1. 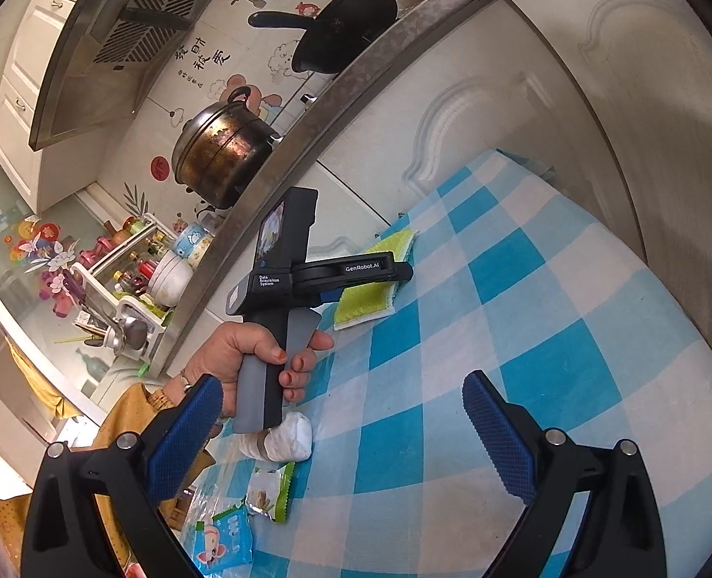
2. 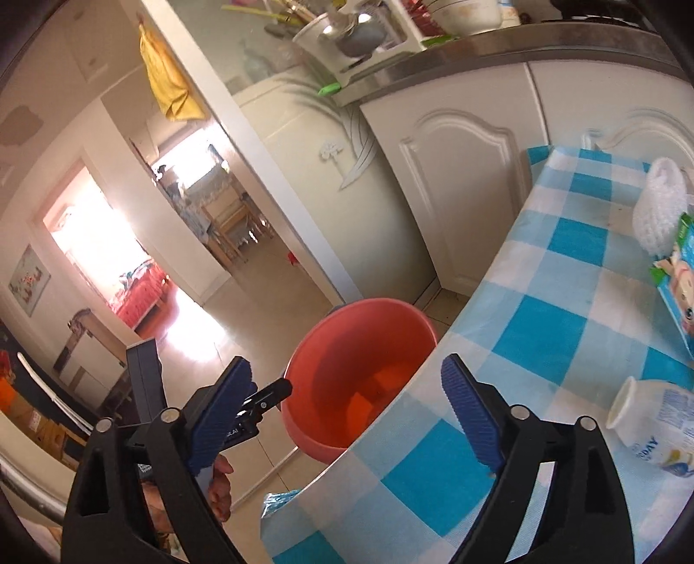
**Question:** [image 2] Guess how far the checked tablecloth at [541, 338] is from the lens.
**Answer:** 14.4 centimetres.

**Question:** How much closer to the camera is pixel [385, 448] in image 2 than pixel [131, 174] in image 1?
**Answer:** 80.3 centimetres.

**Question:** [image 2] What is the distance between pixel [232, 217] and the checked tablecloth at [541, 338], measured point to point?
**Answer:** 257.4 centimetres.

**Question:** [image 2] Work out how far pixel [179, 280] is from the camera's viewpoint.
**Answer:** 215.1 centimetres.

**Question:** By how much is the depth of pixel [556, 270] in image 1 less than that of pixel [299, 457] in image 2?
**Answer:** 60.3 centimetres.

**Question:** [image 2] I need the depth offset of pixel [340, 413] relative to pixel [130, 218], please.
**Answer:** -126.8 centimetres.

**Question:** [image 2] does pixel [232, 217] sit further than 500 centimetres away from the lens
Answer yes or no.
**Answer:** No.

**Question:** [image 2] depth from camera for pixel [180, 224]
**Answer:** 199.5 centimetres.

